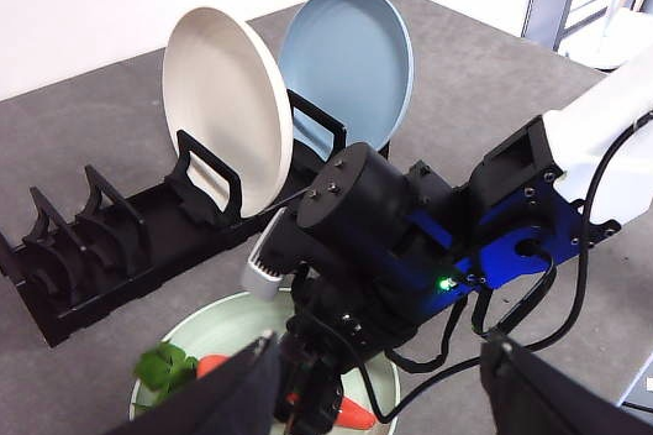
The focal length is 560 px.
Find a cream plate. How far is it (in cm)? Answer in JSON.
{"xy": [219, 105], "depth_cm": 58.2}
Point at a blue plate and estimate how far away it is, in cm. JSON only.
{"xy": [354, 56], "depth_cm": 65.5}
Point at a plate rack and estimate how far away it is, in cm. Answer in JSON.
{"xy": [115, 241], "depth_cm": 53.6}
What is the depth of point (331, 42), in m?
0.662
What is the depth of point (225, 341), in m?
0.483
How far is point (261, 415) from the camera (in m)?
0.114
